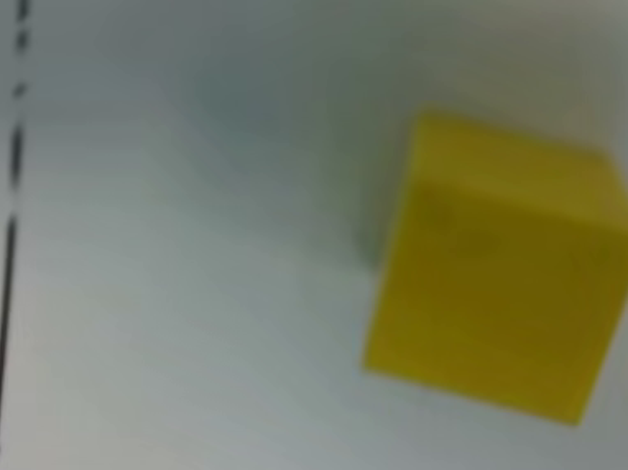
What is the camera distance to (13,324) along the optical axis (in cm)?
19.2

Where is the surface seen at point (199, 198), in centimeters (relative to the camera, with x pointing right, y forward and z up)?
(-2.0, 17.7, 0.7)

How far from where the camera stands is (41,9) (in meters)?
0.168

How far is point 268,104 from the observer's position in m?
0.168

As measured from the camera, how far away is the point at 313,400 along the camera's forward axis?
0.188m

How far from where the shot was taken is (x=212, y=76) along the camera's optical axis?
6.60 inches

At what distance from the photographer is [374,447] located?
0.190 m

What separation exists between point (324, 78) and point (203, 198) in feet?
0.102

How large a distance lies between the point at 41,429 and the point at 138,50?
7.9cm

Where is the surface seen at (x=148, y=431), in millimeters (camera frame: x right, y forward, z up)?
(-32, 196, -37)

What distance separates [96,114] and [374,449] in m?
0.080

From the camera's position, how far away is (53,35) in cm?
16.9

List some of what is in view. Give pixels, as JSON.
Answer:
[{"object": "yellow cube", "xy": [508, 265]}]

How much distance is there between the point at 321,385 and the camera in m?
0.187

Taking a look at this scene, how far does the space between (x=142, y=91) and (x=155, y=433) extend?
67 millimetres
